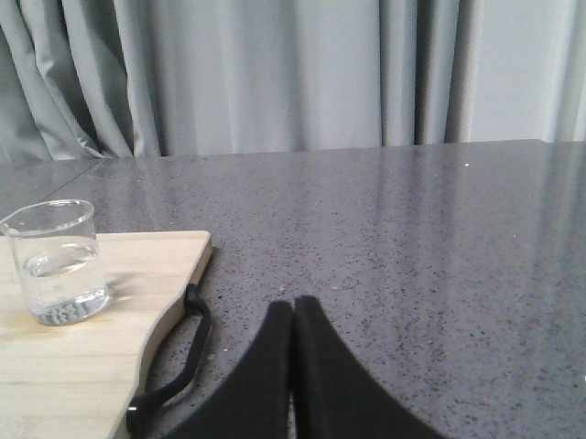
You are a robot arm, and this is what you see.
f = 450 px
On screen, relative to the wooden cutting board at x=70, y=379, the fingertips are higher.
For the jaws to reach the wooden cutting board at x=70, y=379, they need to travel 10.9 centimetres left, 8.3 centimetres down and 7.9 centimetres forward.
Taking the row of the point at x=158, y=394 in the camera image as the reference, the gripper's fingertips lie above it.
